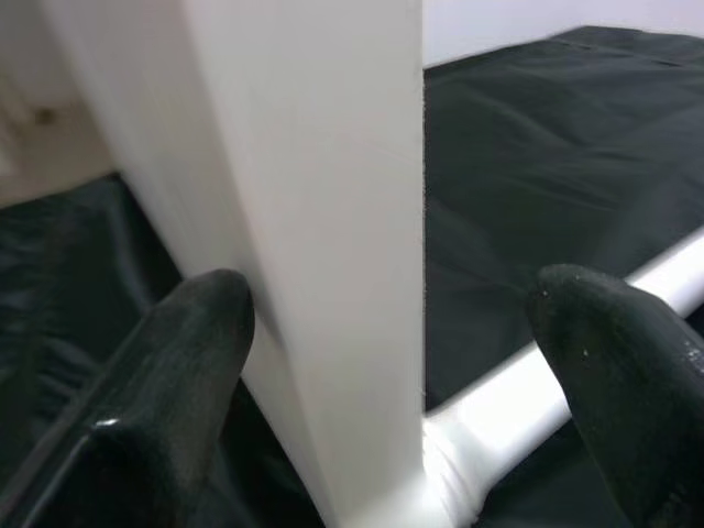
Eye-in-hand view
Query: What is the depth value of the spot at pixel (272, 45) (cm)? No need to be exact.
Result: 6 cm
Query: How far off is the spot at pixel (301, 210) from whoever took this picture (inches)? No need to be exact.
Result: 3 in
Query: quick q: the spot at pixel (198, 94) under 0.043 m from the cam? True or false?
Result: false
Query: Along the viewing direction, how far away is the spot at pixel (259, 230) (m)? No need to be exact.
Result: 0.08 m
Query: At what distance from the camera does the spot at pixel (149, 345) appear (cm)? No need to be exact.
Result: 6 cm
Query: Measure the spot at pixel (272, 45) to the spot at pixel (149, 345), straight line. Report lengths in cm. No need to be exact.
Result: 5 cm
